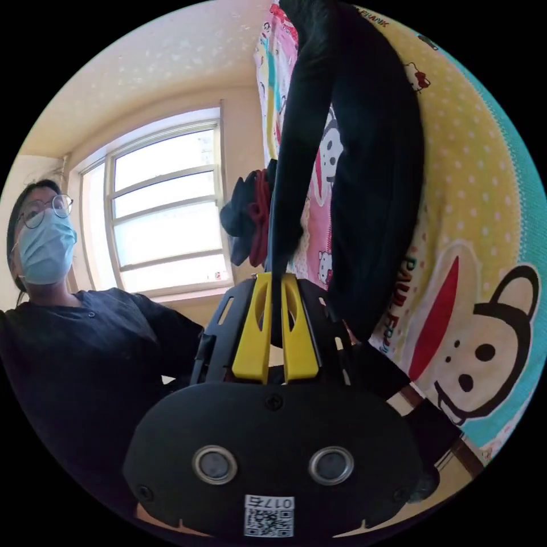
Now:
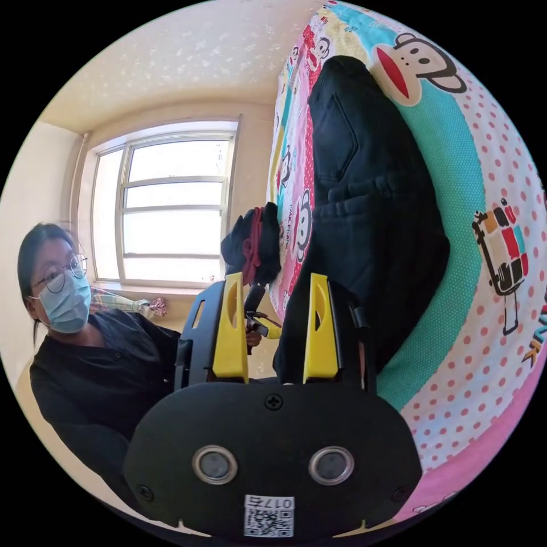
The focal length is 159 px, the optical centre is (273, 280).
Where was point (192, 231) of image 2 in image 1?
[188, 229]
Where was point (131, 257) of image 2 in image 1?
[128, 270]
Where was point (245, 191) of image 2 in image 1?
[239, 174]
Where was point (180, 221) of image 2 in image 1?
[173, 221]
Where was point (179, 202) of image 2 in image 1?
[169, 201]
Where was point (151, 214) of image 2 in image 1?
[142, 219]
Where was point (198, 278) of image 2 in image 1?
[202, 279]
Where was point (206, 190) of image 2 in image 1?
[197, 182]
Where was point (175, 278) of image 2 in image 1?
[177, 283]
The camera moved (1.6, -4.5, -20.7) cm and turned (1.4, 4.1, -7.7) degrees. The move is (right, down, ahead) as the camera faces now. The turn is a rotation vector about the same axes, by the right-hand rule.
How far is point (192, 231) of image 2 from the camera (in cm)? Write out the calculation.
Same point in image 1: (188, 229)
Lens distortion: too large to triangulate
Depth by eye ~ 151.9 cm
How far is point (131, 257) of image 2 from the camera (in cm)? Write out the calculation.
Same point in image 1: (128, 270)
Lens distortion: too large to triangulate
Depth by eye ~ 145.6 cm
